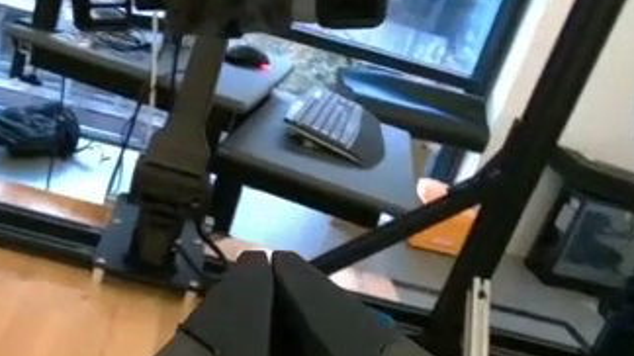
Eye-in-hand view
- In the actual world, the surface at column 574, row 77 is how far from the surface at column 47, row 65?
- approx. 0.84 m
- In the actual world, the surface at column 472, row 71 is how far from the surface at column 265, row 83?
- approx. 2.63 m
- In the actual world, the surface at column 599, row 263 is how far from the surface at column 574, row 218?
- approx. 0.29 m
